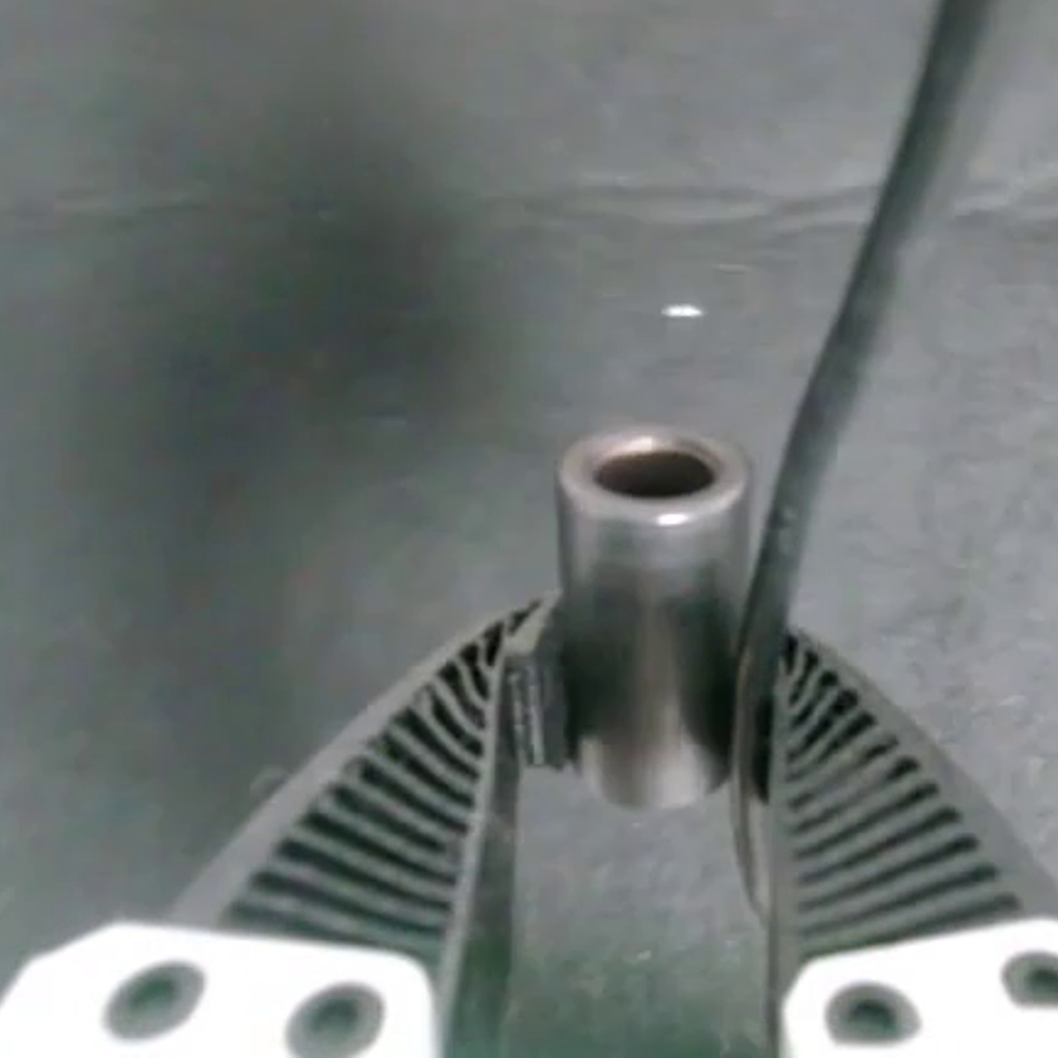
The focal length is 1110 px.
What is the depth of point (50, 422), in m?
0.282
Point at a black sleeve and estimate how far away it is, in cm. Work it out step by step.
Pixel: (652, 618)
Edge pixels: (620, 803), (660, 430)
Apparent span = sqrt((660 - 620)^2 + (803 - 430)^2) = 375 px
Actual span: about 4.2 cm
Depth = focal length * actual span / apparent span = 1110 * 4.2 / 375 = 12.4 cm
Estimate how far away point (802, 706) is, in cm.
11.1
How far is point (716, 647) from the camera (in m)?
0.118
